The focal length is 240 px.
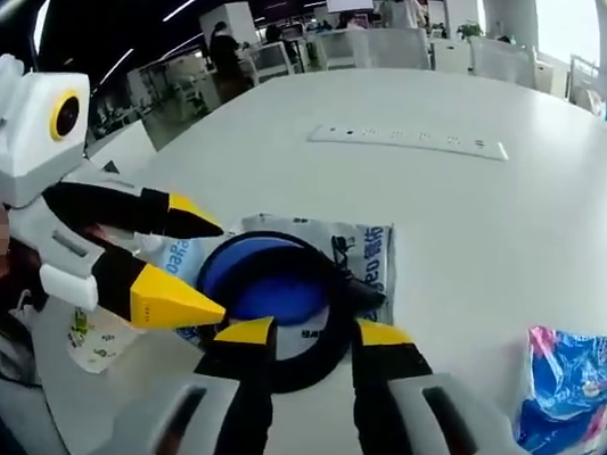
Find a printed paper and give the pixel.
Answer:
(95, 338)

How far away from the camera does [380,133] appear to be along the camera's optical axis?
327 mm

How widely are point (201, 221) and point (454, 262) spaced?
7.94 inches

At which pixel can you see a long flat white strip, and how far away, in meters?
(413, 141), 0.294 meters

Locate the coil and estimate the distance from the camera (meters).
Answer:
[265, 245], 0.183 meters

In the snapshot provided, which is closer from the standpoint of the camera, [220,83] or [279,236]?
[279,236]

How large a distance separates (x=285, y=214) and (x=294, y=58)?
2953 mm

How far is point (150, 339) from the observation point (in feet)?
0.560

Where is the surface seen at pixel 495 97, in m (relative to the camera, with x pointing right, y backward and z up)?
(0.478, -0.383, 0.319)

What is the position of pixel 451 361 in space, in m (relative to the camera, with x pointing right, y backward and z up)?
(0.094, -0.114, -0.087)

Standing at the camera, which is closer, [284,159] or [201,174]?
[284,159]

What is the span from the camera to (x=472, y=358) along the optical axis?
0.360ft

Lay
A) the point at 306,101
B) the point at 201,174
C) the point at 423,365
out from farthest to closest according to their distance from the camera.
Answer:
the point at 306,101
the point at 201,174
the point at 423,365

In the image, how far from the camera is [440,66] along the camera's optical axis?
1890 millimetres

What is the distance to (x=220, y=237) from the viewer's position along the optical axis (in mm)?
228

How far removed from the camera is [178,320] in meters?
0.089

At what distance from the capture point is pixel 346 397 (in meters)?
0.118

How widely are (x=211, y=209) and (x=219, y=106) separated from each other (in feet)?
12.996

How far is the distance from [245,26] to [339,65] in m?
3.433

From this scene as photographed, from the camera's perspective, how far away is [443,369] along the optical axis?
113mm
